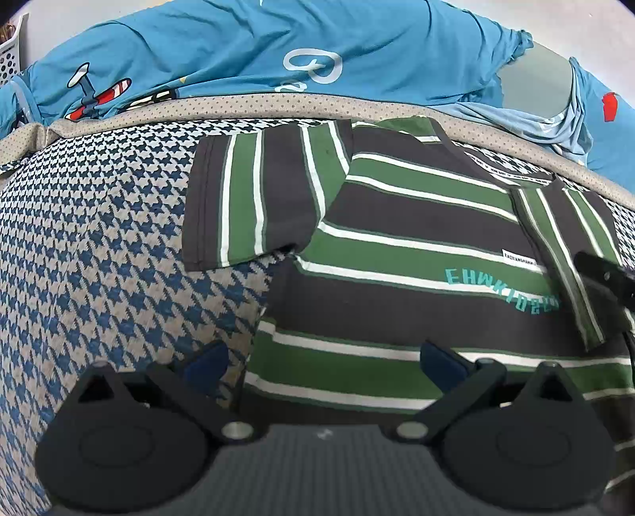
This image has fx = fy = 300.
Given 0.15 m, is the spot at pixel (337, 20) nearer the camera than that?
nope
Work out how far the striped shirt seen at (397, 246) is from the camera's viewpoint.
approx. 0.213 m
how far between the spot at pixel (387, 270) and the striped shirt seen at (397, 246)
approx. 0.022 m
Is the separation between the spot at pixel (272, 139) and the camera under 0.6 m?
yep
State how much farther from the camera the spot at pixel (173, 153) is than the spot at pixel (134, 408).
approx. 0.213 m
What's farther from the viewpoint: the spot at pixel (387, 270) or the spot at pixel (275, 384)?
the spot at pixel (387, 270)
Quick one: depth of the spot at pixel (226, 70)?
approx. 0.297 m
